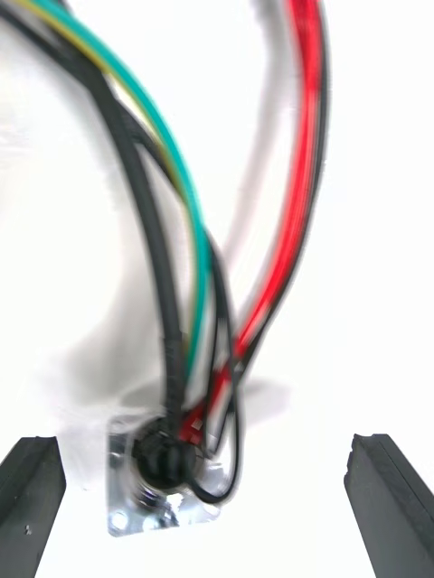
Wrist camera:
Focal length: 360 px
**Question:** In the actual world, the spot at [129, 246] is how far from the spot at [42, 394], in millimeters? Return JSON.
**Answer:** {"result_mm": 53}

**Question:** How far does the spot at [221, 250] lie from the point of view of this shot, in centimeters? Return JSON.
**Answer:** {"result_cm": 9.0}

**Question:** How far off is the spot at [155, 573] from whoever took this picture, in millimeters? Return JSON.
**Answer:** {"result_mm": 146}

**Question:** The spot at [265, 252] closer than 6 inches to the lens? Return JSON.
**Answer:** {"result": true}

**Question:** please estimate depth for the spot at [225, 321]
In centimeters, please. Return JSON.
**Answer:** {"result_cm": 8.9}

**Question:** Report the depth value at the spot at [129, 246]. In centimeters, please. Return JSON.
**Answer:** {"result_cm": 8.7}

